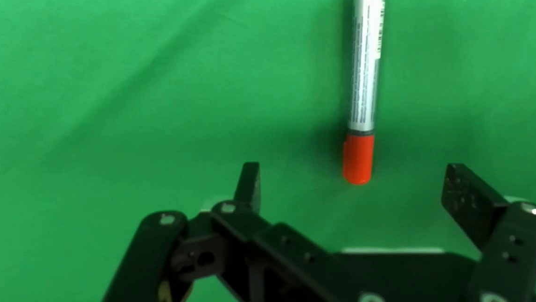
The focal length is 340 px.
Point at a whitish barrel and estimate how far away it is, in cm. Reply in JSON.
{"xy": [366, 35], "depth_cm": 20.0}
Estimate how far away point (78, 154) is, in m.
0.25
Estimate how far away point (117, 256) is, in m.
0.27
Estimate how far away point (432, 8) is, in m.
0.21
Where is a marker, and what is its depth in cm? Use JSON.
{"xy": [364, 63], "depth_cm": 20.5}
